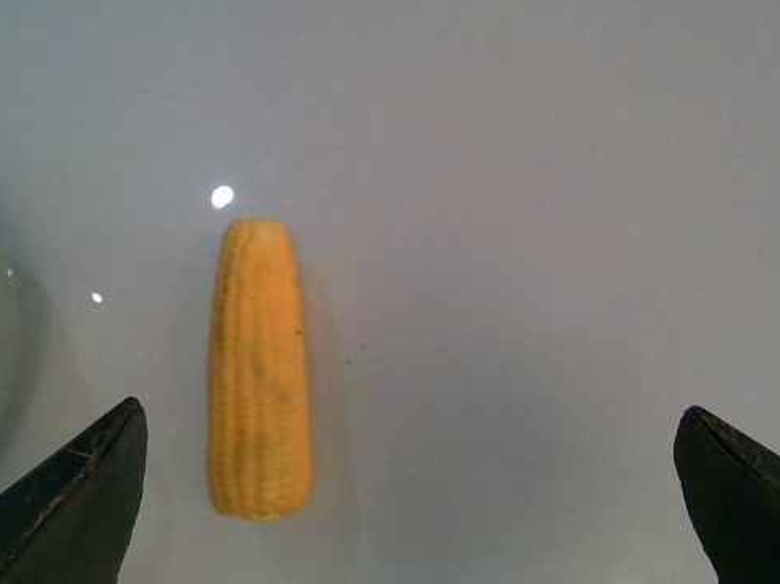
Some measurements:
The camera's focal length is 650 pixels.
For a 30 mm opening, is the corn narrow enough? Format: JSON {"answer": false}
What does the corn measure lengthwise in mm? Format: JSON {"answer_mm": 150}
